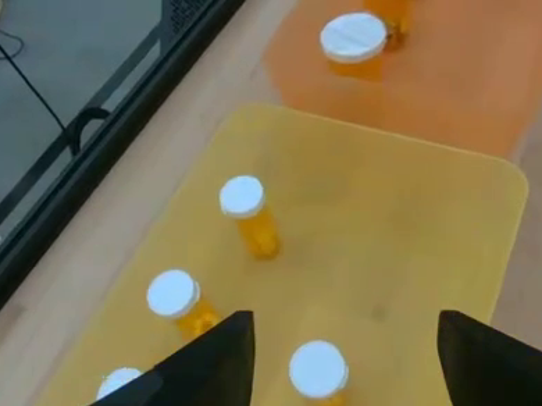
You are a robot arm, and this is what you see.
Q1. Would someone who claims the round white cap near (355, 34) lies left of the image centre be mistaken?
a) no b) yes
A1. b)

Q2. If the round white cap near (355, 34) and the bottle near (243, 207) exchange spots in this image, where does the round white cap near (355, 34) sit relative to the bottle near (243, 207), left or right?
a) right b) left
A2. b)

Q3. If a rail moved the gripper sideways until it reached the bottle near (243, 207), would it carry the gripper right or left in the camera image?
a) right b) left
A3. b)

